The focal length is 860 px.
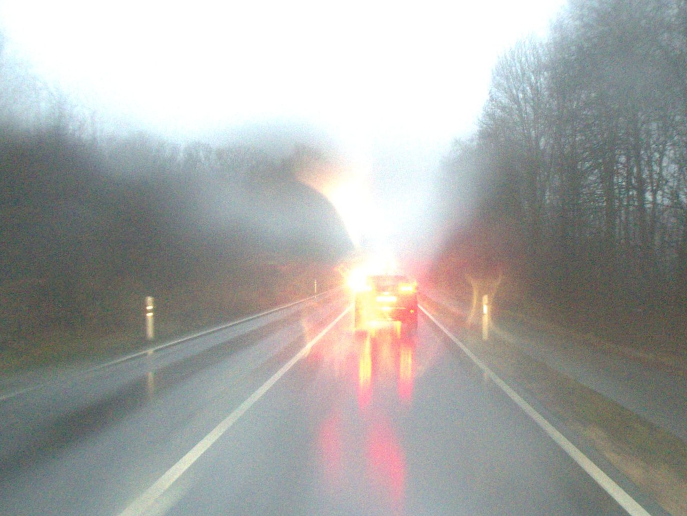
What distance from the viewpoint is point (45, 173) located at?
106ft

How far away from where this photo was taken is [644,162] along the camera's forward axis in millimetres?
32883

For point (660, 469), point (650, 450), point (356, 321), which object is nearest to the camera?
point (660, 469)

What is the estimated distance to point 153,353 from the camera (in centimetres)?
2121

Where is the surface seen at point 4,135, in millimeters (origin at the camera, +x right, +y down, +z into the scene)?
(-11100, -3809, 29277)

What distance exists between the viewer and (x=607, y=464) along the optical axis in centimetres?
689

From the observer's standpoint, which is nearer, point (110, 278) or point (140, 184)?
point (110, 278)

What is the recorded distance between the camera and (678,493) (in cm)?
633

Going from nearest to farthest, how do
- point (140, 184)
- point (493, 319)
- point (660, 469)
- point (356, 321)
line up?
point (660, 469) → point (493, 319) → point (356, 321) → point (140, 184)

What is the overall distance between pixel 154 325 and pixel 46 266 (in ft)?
50.8

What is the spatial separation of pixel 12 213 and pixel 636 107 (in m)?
25.9

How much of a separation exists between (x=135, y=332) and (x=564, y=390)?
1273 centimetres

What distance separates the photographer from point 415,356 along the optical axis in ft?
74.5

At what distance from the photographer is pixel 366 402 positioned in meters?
22.5

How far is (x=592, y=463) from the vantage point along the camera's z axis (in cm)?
697

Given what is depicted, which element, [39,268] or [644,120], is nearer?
[644,120]

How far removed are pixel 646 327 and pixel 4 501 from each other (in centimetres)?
2965

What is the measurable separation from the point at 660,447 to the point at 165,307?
1537 cm

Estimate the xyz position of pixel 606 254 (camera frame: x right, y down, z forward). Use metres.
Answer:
(14.04, -0.19, 45.21)

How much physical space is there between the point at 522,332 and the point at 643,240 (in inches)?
524

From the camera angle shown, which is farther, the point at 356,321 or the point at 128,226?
the point at 128,226

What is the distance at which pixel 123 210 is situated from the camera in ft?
125

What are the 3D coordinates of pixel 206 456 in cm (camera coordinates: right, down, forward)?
(-117, 162, 749)
